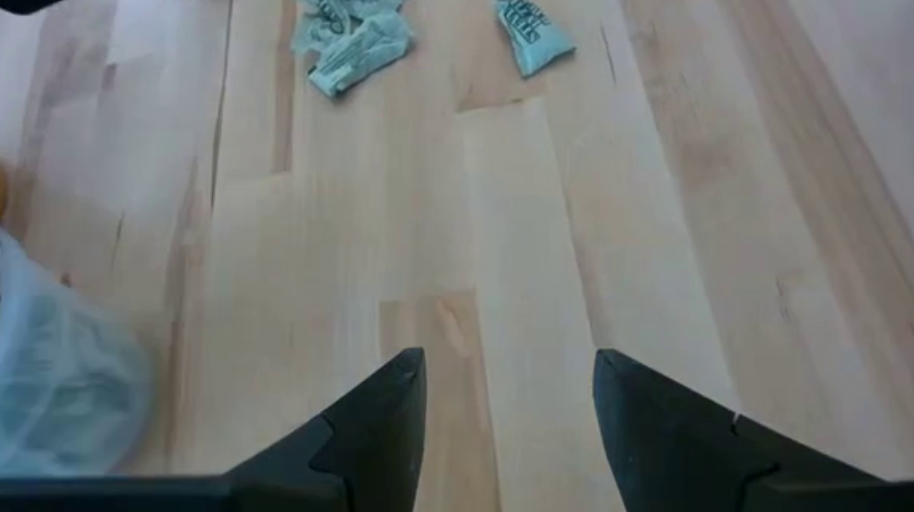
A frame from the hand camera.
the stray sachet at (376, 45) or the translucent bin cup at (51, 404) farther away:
the stray sachet
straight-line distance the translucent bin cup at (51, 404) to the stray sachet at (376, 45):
22 centimeters
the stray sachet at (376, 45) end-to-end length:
6 centimeters
